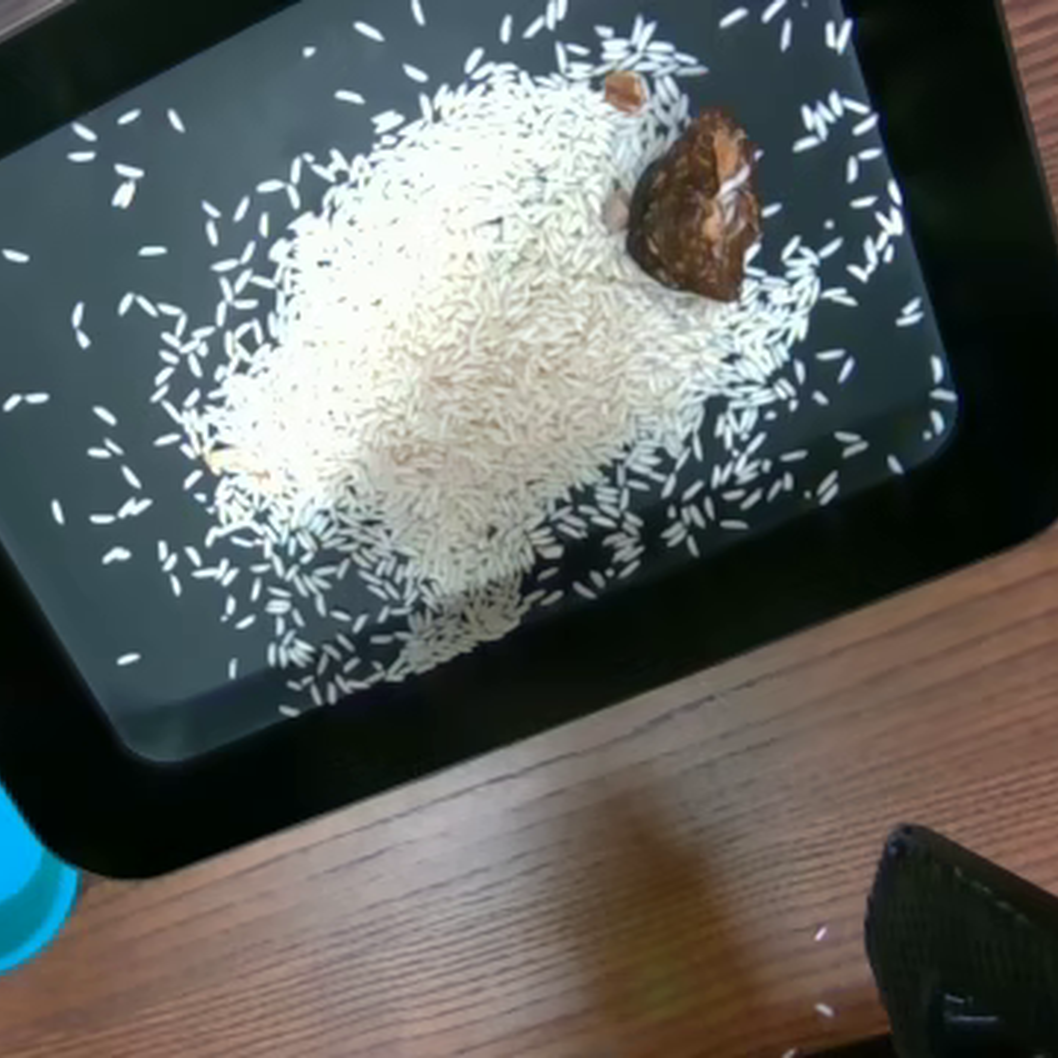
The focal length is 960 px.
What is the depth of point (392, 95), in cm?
22.3
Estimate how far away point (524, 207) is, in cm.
22.9
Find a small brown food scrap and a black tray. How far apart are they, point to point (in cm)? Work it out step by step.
Small brown food scrap: at (695, 195), depth ≈ 20.1 cm
Black tray: at (133, 812), depth ≈ 26.6 cm
Gap in the image plane ≈ 20.3 cm
Depth gap = 26.6 - 20.1 = 6.5 cm
Straight-line distance = √(gap in the image plane² + depth gap²) = √(20.3² + 6.5²) = 21.3 cm
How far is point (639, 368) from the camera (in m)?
0.239
